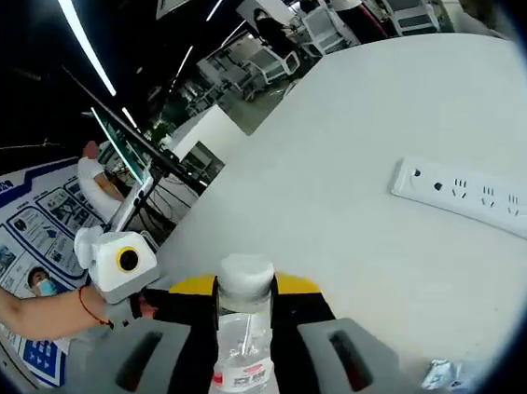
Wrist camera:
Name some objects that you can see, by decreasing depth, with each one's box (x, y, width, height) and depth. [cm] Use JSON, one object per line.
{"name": "office chair", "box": [249, 47, 51, 38], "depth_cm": 249.3}
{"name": "office chair", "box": [298, 6, 50, 51], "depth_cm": 179.0}

